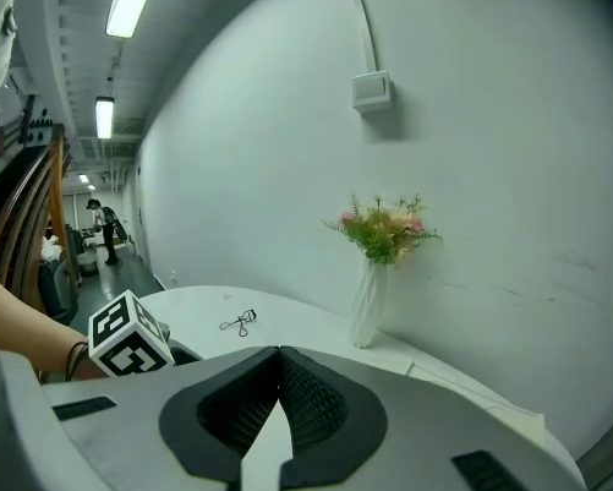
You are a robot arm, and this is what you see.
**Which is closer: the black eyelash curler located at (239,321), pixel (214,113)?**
the black eyelash curler located at (239,321)

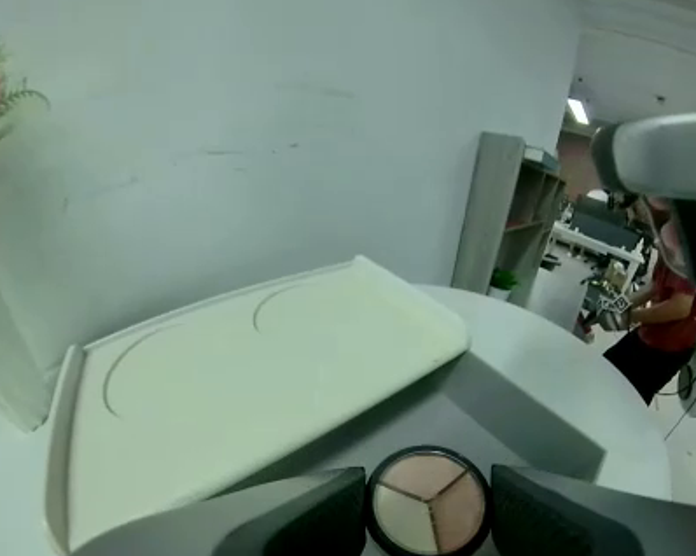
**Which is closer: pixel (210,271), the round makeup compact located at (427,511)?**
the round makeup compact located at (427,511)

